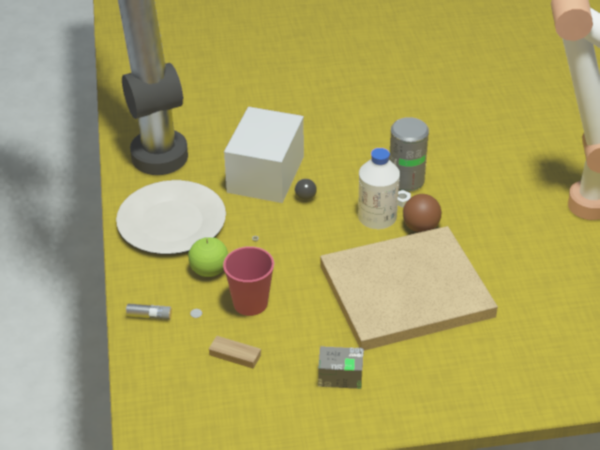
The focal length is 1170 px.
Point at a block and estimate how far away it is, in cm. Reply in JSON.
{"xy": [234, 352], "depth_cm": 178.7}
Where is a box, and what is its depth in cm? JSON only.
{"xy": [407, 288], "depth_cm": 187.1}
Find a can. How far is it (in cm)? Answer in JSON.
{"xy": [410, 152], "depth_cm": 201.7}
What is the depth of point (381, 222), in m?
2.002
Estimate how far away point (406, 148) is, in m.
2.012
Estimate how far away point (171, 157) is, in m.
2.106
